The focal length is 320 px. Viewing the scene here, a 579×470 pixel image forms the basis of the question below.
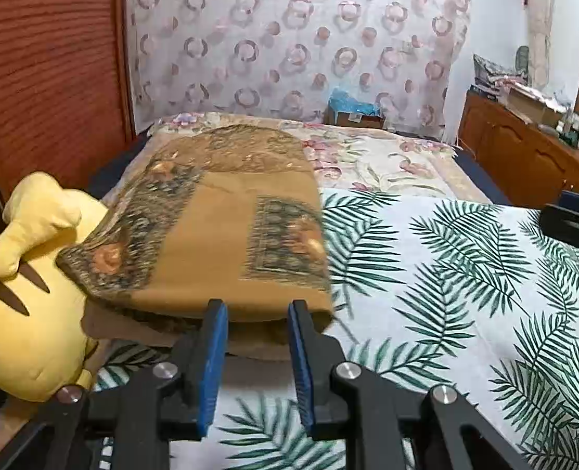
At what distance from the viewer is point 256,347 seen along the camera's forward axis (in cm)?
18.8

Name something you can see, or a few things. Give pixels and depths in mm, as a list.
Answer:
- bed (497,298): 276 mm
- yellow plush toy (17,323): 291 mm

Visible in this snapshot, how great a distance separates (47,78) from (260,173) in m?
0.697

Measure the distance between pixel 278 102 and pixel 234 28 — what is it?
57.5 centimetres

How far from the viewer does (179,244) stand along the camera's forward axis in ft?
0.664

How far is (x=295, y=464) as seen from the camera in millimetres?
154

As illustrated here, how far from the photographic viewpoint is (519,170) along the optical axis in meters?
1.486

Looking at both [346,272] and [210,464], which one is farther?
[346,272]

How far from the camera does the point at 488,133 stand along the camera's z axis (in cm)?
177.7

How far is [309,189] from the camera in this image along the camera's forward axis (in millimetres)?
303

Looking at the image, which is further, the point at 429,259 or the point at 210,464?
the point at 429,259

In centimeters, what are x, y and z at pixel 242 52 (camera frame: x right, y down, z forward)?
(-27.8, -115.4, 177.3)

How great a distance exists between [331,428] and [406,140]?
5.073 feet

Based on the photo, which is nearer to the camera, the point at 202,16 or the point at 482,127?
the point at 202,16

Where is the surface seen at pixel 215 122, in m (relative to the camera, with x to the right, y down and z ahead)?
(-0.310, -0.480, 1.286)

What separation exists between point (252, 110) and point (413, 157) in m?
1.181

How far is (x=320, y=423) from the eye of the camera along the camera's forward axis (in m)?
0.066

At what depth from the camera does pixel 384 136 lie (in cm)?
138.6
